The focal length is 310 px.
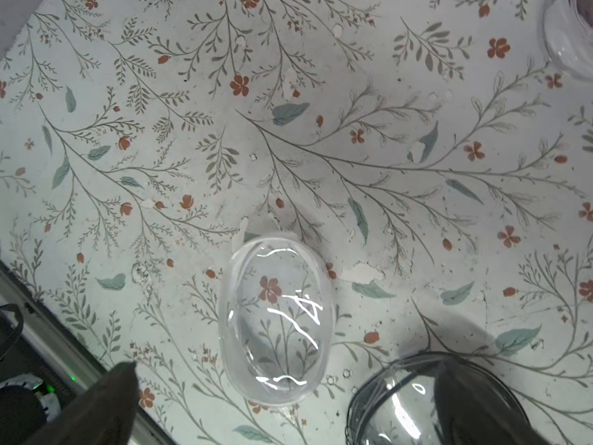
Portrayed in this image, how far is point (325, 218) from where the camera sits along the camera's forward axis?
242 mm

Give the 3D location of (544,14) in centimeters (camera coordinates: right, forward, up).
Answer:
(18.8, 22.8, 14.8)

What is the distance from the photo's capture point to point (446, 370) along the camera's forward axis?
0.307ft

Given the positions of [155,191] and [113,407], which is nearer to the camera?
[113,407]

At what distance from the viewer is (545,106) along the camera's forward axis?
223 millimetres

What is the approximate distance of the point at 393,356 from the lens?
0.23m

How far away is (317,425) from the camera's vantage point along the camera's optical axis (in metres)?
0.23

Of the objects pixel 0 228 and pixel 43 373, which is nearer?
pixel 43 373

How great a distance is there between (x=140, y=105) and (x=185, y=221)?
0.363ft

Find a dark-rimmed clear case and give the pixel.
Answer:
(400, 411)

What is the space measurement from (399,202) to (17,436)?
0.31 m

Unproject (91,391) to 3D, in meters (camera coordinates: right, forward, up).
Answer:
(-0.051, 0.080, -0.039)

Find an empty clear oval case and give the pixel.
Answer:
(277, 318)

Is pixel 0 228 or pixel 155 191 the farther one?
pixel 0 228

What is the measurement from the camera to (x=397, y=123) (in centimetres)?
23.8

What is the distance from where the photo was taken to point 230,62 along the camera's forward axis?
264 mm

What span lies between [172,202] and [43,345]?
16.2 cm

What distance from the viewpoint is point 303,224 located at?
24.4 cm

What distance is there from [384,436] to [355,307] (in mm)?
82
